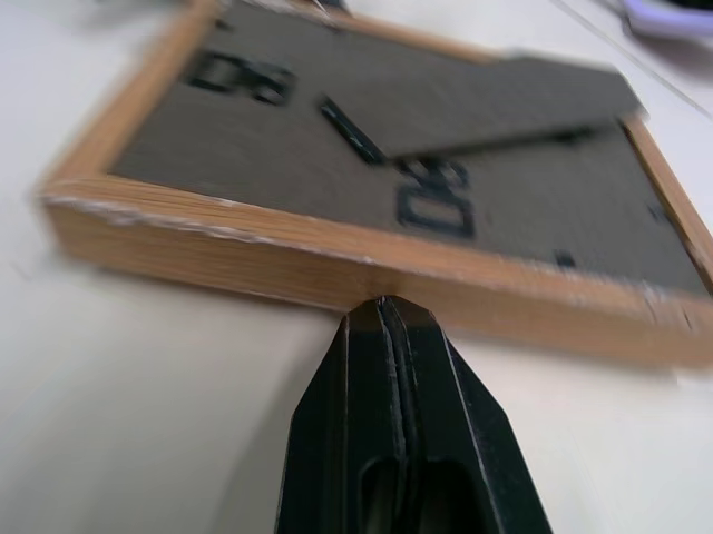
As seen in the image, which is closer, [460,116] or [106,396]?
[106,396]

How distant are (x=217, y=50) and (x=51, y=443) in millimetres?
115

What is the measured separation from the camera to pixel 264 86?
12.8cm

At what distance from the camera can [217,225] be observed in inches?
3.55

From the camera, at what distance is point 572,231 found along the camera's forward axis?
0.116 meters

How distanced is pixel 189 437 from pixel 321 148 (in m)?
0.076

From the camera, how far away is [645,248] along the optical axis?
11.9 centimetres

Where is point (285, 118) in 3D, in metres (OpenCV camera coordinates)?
(-0.018, -0.041, 0.121)

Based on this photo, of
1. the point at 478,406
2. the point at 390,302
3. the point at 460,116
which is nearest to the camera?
the point at 478,406

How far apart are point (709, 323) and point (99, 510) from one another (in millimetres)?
146

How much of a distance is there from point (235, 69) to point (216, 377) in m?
0.090

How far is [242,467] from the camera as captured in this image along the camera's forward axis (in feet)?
0.288

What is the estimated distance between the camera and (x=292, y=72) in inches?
5.37

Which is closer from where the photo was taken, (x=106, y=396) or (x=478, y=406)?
(x=478, y=406)

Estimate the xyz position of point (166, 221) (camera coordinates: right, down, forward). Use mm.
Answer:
(-38, -9, 89)

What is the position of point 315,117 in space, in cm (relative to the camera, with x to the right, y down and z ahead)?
(-1.0, -4.2, 12.4)

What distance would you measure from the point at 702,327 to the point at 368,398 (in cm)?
10.0

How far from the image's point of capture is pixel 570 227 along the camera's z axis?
118mm

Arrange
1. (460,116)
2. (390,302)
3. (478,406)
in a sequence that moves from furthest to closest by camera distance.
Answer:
(460,116), (390,302), (478,406)

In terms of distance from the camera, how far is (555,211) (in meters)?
0.121

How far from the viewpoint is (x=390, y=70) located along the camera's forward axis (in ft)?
0.489

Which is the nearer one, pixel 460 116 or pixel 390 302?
pixel 390 302

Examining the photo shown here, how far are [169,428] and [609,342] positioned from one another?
0.357 ft
